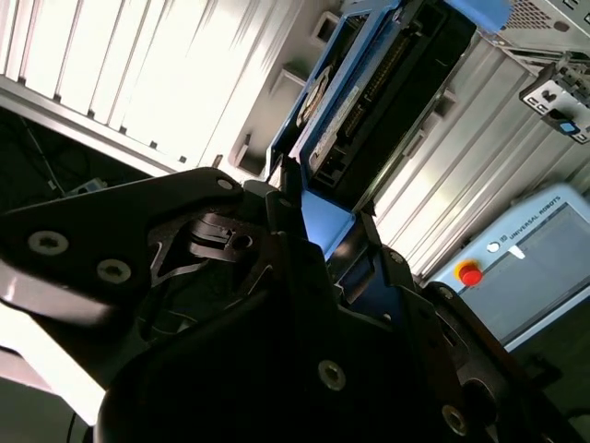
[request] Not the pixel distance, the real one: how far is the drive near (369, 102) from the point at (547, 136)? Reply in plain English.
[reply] The 3D distance between the drive near (369, 102) and the point at (547, 136) comes to 469 mm.
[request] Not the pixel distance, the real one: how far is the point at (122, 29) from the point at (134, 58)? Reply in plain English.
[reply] The 3D distance between the point at (122, 29) and the point at (134, 58) comes to 30 mm.
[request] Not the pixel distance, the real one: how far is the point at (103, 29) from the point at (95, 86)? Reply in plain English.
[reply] The 3D distance between the point at (103, 29) and the point at (95, 86) comes to 64 mm.
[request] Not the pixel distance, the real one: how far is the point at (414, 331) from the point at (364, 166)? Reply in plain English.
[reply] The 3D distance between the point at (414, 331) and the point at (364, 166) comes to 67 mm.
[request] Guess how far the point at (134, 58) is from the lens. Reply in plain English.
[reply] Along the camera's viewing axis, the point at (134, 58) is 411 mm out.
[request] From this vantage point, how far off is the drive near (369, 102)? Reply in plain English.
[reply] Looking through the camera, the drive near (369, 102) is about 127 mm away.
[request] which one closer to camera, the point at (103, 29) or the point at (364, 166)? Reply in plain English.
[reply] Out of the point at (103, 29) and the point at (364, 166), closest to the camera is the point at (364, 166).
